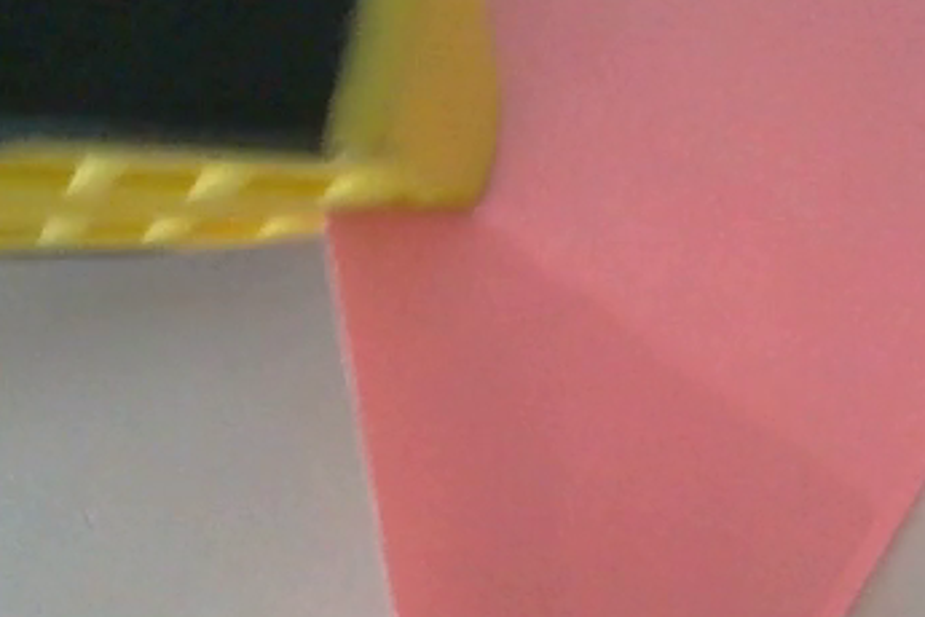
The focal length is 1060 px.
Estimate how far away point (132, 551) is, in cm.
16.8
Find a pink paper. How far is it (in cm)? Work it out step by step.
Position in the image: (835, 68)
Opposite edges: (351, 220), (889, 537)
Span in the image = sqrt((889 - 351)^2 + (537 - 220)^2) = 624 px
Real span ≈ 9.6 cm
Depth = focal length * real span / span in the image = 1060 * 9.6 / 624 = 16.3 cm
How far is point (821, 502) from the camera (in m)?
0.150
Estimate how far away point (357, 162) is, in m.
0.090
